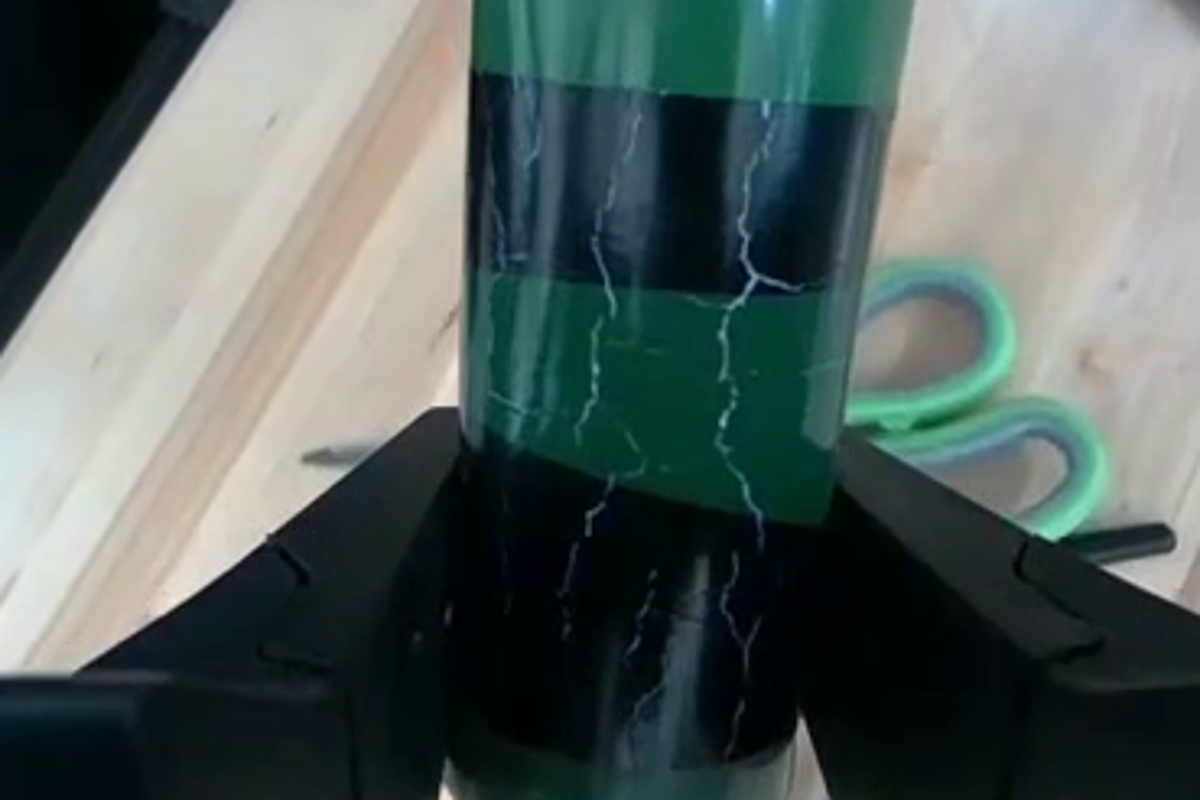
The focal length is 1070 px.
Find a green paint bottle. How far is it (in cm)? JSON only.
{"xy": [694, 1], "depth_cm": 7.1}
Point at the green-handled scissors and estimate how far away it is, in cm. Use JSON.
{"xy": [941, 421], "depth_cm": 24.3}
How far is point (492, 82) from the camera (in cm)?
8.0
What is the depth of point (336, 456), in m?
0.289
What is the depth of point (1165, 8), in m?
0.270
